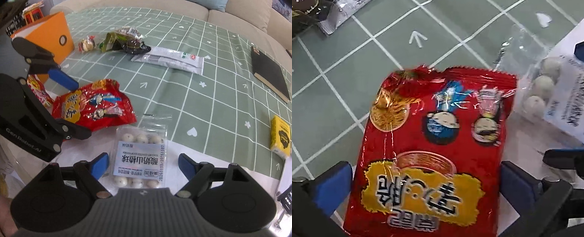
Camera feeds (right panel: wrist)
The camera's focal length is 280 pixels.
Can you measure the spot at pixel column 503, row 38 to the red noodle snack bag at column 434, row 149?
1: 5.2 centimeters 2: 1.1 centimeters 3: 11.3 centimeters 4: 2.4 centimeters
3
need distance the spot at pixel column 446, row 109 to the spot at pixel column 542, row 191
1: 6.7 centimeters 2: 31.5 centimeters 3: 14.5 centimeters 4: 3.1 centimeters
1
dist the spot at pixel column 329, row 75 to the spot at pixel column 480, row 224?
1: 14.5 centimeters 2: 20.8 centimeters 3: 42.9 centimeters 4: 29.9 centimeters
1
what is distance of the red noodle snack bag at column 434, row 149 to the camera
1: 22.6 centimeters 2: 14.0 centimeters 3: 36.6 centimeters
2
